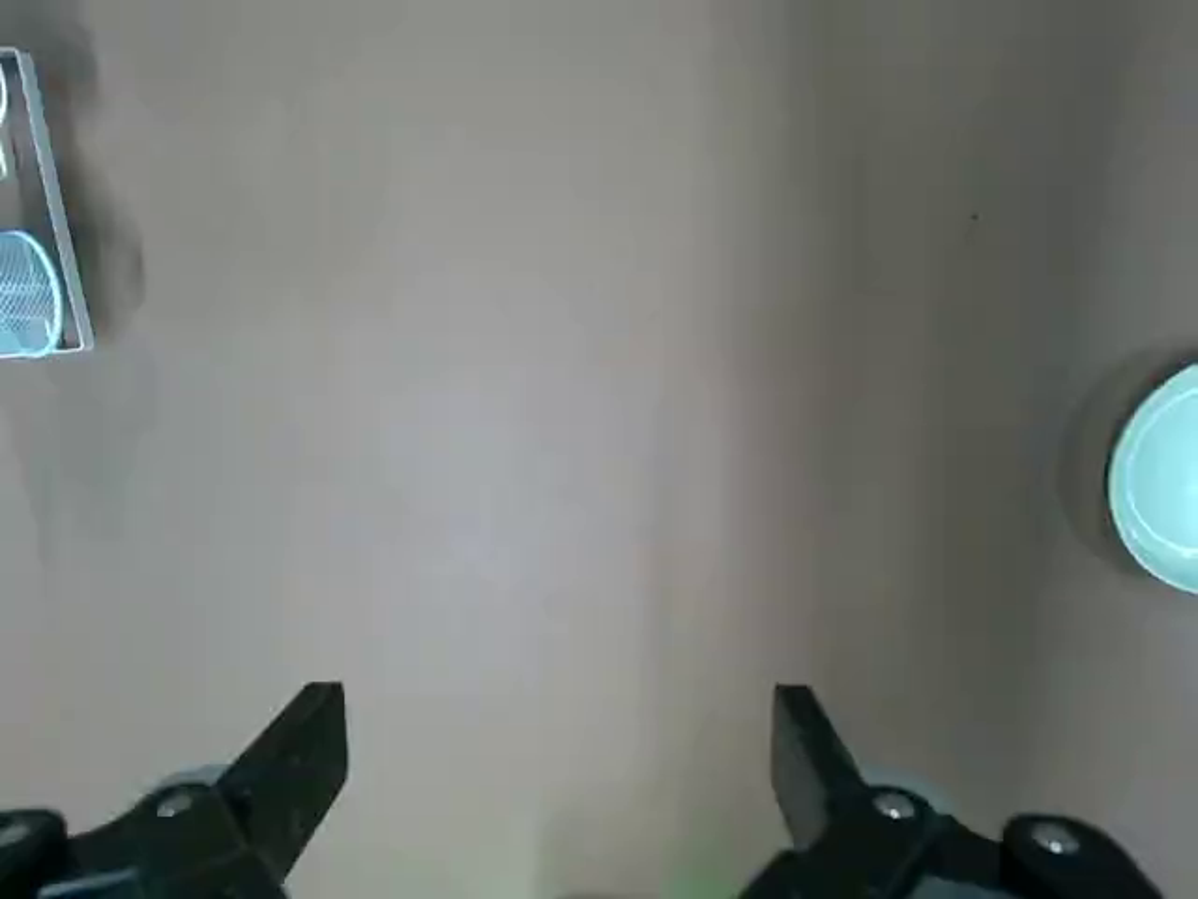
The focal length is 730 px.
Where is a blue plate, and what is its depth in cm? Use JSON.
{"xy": [1154, 463], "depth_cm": 54.6}
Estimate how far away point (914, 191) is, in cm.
55.0
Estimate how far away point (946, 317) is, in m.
0.58
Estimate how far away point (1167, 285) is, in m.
0.56
